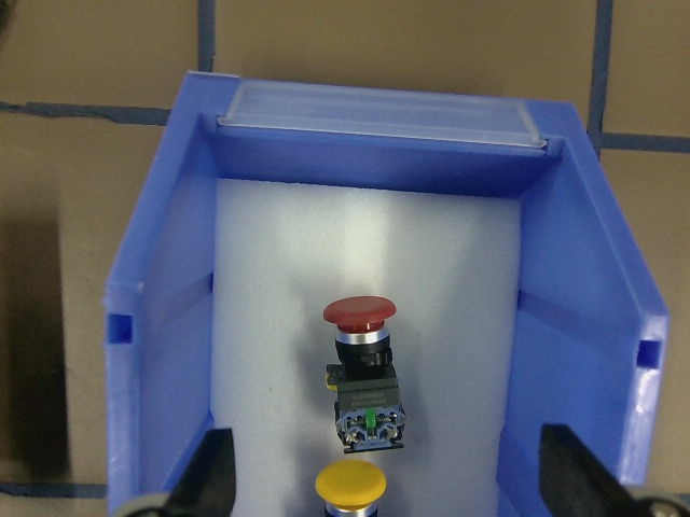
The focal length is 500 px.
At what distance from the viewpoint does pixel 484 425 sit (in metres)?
0.300

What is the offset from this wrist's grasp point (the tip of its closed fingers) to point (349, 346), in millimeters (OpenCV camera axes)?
(-10, -12, 100)

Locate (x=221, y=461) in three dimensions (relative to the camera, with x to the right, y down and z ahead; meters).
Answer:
(-0.033, 0.053, 0.131)

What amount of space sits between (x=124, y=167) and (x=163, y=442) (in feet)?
0.563

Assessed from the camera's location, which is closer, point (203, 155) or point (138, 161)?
point (203, 155)

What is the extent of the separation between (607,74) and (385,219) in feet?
0.554

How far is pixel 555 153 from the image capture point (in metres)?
0.245

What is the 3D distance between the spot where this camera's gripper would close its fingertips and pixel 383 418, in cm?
10.3

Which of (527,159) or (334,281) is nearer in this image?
(527,159)

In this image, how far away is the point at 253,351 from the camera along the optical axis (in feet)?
0.948

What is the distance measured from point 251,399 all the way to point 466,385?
0.415ft

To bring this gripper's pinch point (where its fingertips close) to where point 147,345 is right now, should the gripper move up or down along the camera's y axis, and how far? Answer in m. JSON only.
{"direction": "up", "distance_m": 0.025}

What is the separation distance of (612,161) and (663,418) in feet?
0.576

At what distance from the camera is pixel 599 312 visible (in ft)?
0.699

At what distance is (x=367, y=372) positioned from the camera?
0.262 m

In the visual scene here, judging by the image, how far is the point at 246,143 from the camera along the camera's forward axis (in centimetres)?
24.5

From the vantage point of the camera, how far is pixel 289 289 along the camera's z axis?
28.6 cm

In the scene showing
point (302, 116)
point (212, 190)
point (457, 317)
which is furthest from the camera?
point (457, 317)

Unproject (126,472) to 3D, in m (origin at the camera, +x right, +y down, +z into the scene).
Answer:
(-0.081, 0.078, 0.183)

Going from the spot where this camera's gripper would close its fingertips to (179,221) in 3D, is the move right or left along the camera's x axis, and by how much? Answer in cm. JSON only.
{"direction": "left", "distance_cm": 8.4}

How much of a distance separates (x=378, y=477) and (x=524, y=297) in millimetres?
130

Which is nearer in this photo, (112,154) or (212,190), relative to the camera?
(212,190)

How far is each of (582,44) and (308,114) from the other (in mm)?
186

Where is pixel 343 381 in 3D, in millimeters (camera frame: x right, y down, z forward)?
(-2, 64, 261)

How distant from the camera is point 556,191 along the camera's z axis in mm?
251

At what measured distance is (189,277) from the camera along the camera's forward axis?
9.30 inches

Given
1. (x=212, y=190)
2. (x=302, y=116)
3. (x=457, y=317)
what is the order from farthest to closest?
(x=457, y=317) > (x=212, y=190) > (x=302, y=116)
